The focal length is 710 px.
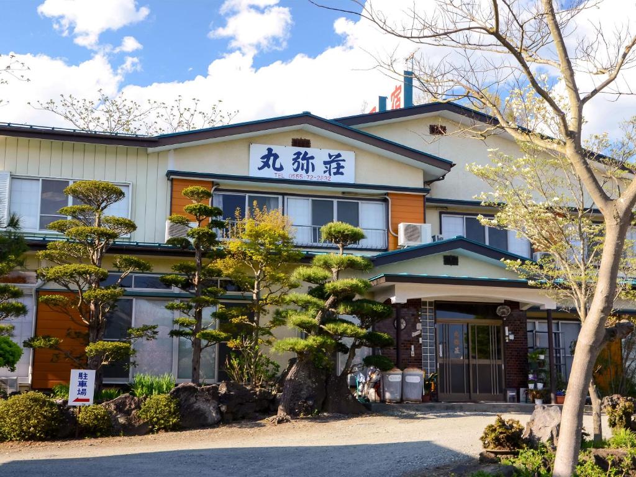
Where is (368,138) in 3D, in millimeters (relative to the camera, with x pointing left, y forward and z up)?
(-1458, 20531, 2888)

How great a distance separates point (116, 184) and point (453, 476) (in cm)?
1315

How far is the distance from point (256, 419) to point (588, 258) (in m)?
7.20

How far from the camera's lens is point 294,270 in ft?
54.8

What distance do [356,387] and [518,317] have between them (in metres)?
4.91

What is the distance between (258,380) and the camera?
15.8m

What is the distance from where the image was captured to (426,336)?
18.5m

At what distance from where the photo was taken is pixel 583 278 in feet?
37.9

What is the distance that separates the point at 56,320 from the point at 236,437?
21.8 ft

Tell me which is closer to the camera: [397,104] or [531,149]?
[531,149]

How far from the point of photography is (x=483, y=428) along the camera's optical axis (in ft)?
43.5

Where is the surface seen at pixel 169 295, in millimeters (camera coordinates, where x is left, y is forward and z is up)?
(3710, 17859, -1423)

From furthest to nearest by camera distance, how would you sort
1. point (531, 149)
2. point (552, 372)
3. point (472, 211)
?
point (472, 211) > point (552, 372) > point (531, 149)

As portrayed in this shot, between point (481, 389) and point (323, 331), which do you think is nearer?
point (323, 331)

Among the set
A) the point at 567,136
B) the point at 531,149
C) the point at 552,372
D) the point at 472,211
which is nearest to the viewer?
the point at 567,136

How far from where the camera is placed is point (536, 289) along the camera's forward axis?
1778cm

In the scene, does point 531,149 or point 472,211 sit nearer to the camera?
point 531,149

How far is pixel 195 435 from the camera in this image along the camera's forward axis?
12961mm

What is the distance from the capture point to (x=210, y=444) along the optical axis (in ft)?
39.8

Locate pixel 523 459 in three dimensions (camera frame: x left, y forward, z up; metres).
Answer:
(-2.77, 9.59, -2.97)

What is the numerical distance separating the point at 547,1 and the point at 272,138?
1273cm

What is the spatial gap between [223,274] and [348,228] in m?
3.15

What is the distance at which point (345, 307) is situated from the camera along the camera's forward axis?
1496cm
